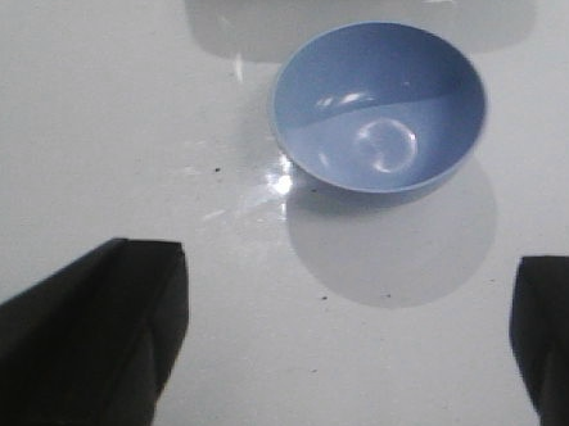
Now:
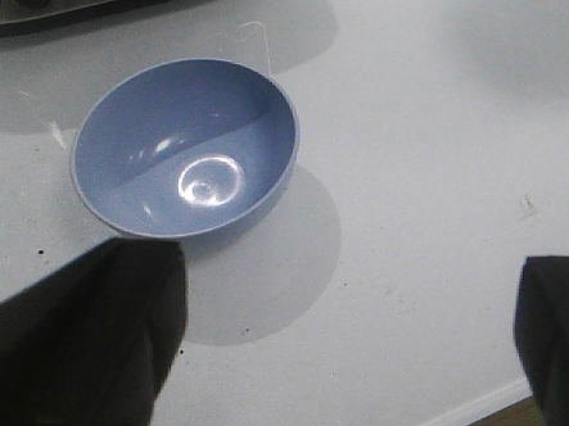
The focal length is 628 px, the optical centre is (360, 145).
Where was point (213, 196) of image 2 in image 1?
[383, 160]
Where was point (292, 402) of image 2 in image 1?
[418, 379]
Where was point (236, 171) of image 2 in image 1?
[411, 142]
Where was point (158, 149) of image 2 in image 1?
[345, 101]
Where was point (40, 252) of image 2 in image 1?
[216, 169]
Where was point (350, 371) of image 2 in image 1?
[480, 369]
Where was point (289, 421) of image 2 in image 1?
[412, 396]
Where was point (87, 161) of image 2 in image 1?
[283, 96]
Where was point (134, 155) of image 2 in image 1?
[321, 102]
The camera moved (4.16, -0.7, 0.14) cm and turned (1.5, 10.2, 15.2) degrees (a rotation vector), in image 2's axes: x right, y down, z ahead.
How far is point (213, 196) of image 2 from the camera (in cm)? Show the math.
Same point in image 1: (383, 160)
Lens distortion: small
Corrected for the turn = (383, 160) rotated by (-1.5, -10.2, -15.2) degrees = (277, 185)
Disparity in x = 277 - 213 = 64 px
Pixels from centre = 277 - 360 = -83 px
Depth = (focal length · move right - pixels from centre · move ahead) / disparity = (628 · 4.16 - (-83) · 0.14) / 64 = (2612.48 - (-11.62)) / 64 = 2624.1 / 64 = 41.0 cm
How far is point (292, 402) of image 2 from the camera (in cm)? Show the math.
Same point in image 1: (418, 379)
Lens distortion: small
Corrected for the turn = (418, 379) rotated by (-1.5, -10.2, -15.2) degrees = (369, 387)
Disparity in x = 369 - 292 = 77 px
Pixels from centre = 369 - 360 = 9 px
Depth = (focal length · move right - pixels from centre · move ahead) / disparity = (628 · 4.16 - 9 · 0.14) / 77 = (2612.48 - 1.26) / 77 = 2611.22 / 77 = 33.9 cm
